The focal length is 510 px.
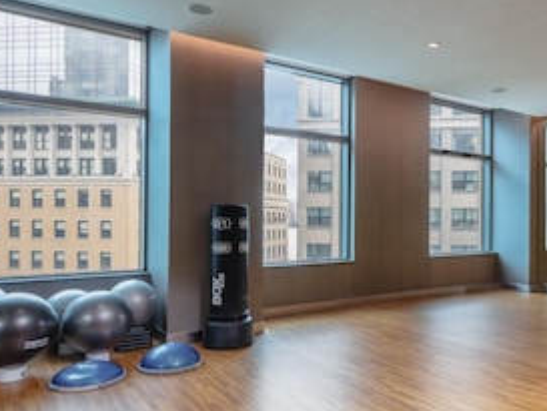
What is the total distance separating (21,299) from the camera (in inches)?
189

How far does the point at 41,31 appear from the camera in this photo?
20.2 ft

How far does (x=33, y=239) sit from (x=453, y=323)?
5.16 metres

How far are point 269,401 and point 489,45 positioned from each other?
15.2 ft

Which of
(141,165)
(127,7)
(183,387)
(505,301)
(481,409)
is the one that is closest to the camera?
(481,409)

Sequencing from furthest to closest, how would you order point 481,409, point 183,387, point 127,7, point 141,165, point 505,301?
point 505,301, point 141,165, point 127,7, point 183,387, point 481,409

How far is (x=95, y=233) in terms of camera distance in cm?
629

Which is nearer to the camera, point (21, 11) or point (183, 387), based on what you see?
point (183, 387)

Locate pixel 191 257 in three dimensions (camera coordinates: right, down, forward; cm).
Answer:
(-89, 62, 613)

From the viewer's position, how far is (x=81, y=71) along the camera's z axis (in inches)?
247

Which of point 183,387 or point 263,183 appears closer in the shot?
point 183,387

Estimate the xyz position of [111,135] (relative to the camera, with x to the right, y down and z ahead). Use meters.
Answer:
(-1.83, -0.80, 6.43)

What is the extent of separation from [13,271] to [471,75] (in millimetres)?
6209

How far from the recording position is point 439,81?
7426 mm

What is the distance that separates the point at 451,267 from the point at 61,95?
6.78 m

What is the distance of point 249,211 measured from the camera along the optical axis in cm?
638

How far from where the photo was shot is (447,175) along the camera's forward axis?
9238 mm

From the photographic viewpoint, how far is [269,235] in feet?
24.4

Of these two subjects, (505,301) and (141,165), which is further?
(505,301)

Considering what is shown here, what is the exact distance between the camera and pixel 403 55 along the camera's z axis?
20.8ft

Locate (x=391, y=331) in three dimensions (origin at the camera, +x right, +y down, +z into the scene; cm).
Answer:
(153, 160, 619)

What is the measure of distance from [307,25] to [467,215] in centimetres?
560

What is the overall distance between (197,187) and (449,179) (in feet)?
17.1
